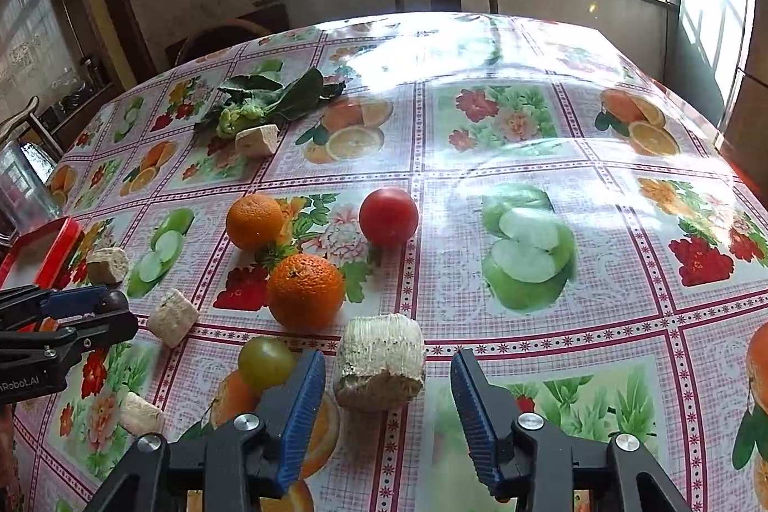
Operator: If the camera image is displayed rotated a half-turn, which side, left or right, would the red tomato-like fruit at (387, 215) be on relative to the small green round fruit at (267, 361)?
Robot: left
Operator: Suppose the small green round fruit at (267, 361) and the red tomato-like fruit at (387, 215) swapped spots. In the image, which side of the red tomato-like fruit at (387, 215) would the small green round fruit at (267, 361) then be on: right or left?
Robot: right
